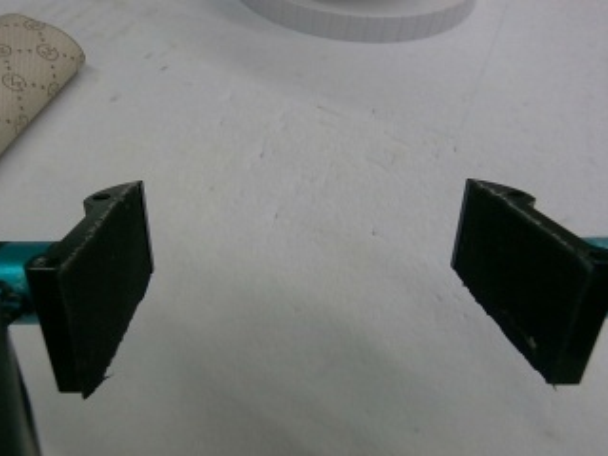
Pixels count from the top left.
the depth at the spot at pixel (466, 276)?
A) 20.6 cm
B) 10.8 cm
B

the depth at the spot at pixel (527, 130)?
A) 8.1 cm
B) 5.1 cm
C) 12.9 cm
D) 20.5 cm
D

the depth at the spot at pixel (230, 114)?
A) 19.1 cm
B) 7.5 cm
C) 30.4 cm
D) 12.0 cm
A

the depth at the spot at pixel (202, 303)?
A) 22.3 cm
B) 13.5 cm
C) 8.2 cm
B

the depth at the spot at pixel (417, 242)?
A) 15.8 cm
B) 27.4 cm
A

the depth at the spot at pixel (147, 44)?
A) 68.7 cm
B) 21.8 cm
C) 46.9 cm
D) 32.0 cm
B

